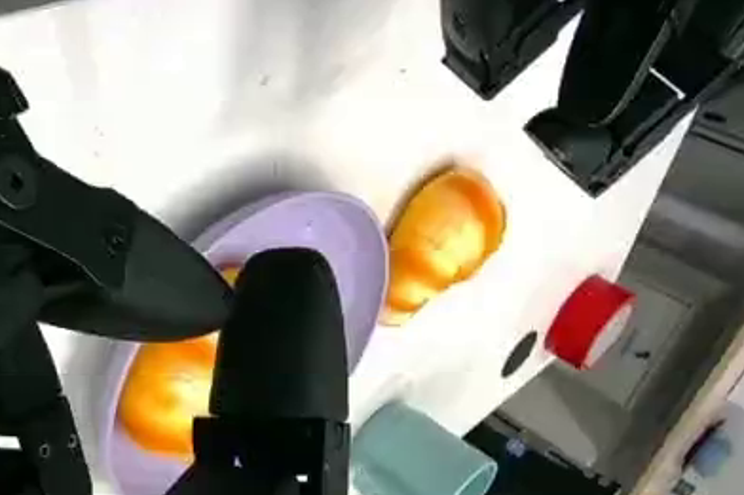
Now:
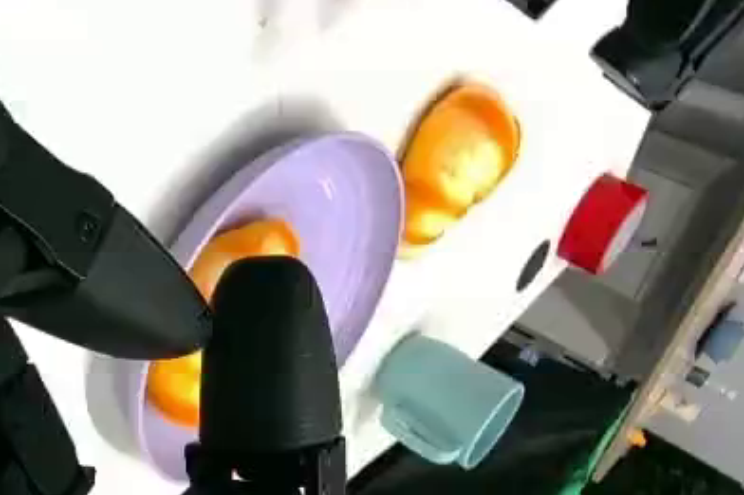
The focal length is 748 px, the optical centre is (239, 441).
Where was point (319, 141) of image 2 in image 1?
[308, 197]
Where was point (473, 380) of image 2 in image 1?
[447, 450]
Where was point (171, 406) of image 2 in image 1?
[147, 434]
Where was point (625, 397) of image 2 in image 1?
out of view
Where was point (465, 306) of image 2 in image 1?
[448, 382]
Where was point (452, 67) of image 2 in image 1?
[445, 149]
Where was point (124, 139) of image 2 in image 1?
[121, 169]
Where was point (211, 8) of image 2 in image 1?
[214, 62]
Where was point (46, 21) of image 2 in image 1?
[57, 50]
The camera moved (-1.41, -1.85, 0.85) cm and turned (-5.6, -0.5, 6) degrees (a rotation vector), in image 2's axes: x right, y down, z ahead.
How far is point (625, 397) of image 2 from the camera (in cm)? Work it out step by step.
Same point in image 1: out of view, so can't triangulate
Estimated depth: about 119.1 cm
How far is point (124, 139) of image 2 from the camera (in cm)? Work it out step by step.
Same point in image 1: (121, 169)
Lens distortion: small
Without the rotation = (121, 169) rotated by (5.6, 0.5, -6) degrees = (90, 98)
Disparity in y = 98 - 139 = -41 px
Pixels from centre = 98 - 441 = -343 px
Depth = (focal length * move down - pixels from centre * move ahead) / disparity = (748 * (-1.85) - (-343) * 0.85) / (-41) = (-1383.8 - (-291.55)) / (-41) = -1092.25 / (-41) = 26.6 cm
